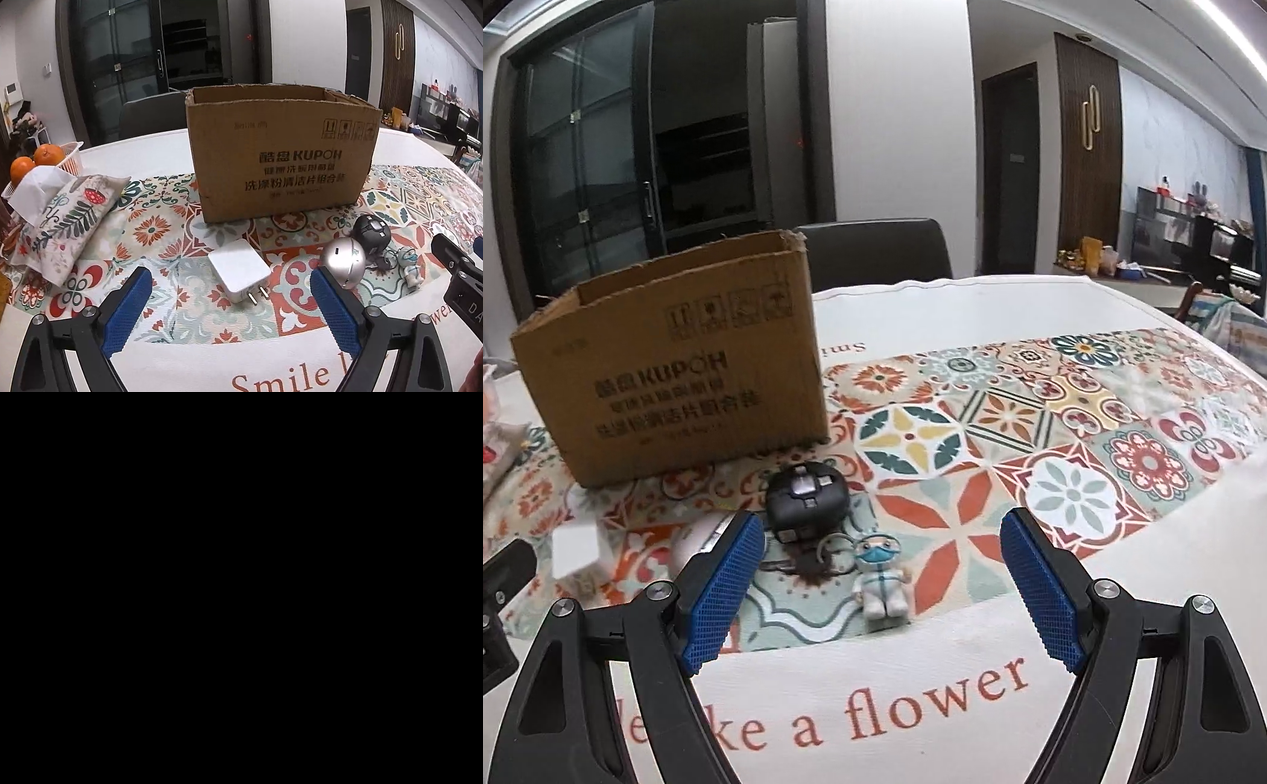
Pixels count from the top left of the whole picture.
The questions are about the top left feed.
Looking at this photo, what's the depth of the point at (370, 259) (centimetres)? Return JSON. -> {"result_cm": 20.4}
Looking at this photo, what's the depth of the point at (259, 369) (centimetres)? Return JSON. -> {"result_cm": 12.2}
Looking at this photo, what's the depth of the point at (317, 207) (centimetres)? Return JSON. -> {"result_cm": 27.2}
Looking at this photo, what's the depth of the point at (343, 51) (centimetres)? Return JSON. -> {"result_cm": 111.6}
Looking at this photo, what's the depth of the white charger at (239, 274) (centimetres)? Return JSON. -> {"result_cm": 17.6}
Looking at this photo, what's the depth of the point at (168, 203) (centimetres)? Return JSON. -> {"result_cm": 29.8}
